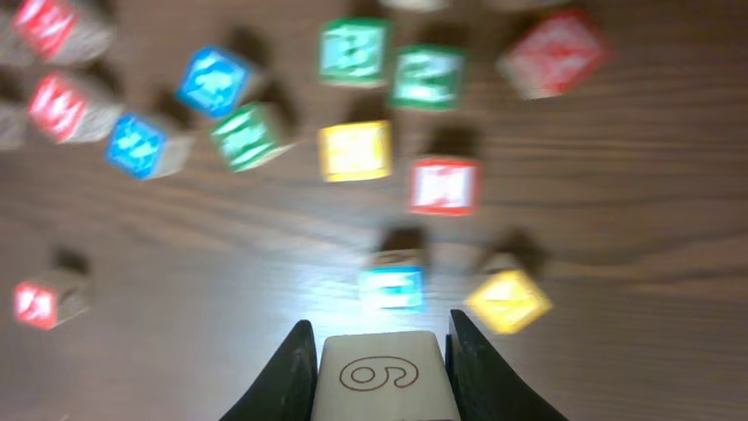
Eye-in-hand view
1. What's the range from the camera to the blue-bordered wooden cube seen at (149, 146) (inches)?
About 8.9 in
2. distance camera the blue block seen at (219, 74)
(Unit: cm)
About 21.1 cm
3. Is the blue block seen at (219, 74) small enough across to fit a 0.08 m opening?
Yes
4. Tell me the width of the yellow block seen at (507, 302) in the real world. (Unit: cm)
About 3.6 cm
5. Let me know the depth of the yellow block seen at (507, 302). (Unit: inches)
About 8.5 in
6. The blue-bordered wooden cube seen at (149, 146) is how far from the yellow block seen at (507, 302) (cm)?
About 23.1 cm
